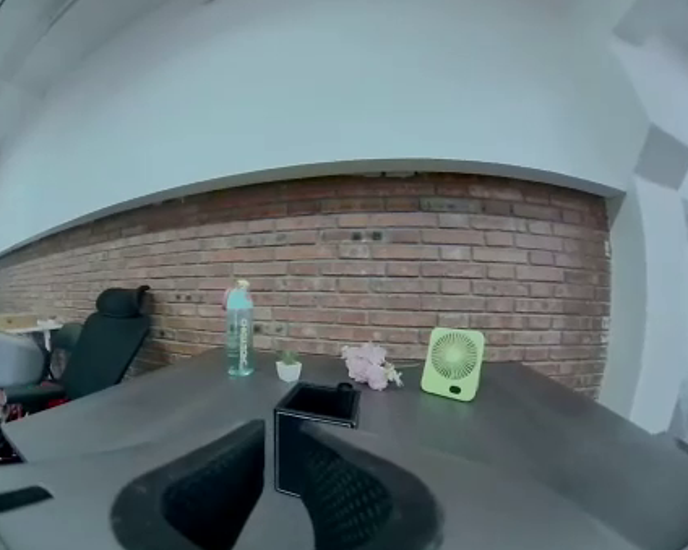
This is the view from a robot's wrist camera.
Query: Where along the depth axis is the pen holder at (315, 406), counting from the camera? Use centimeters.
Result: About 28.0 centimeters.
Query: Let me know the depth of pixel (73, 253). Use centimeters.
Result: Approximately 103.1 centimeters.
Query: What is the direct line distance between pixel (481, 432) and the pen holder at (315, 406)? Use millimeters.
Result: Roughly 338 millimeters in a straight line.
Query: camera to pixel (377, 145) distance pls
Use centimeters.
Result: Somewhere near 79.6 centimeters.
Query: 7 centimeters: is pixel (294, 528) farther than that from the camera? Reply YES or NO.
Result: YES
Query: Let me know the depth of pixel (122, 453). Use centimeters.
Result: Depth: 21.0 centimeters.
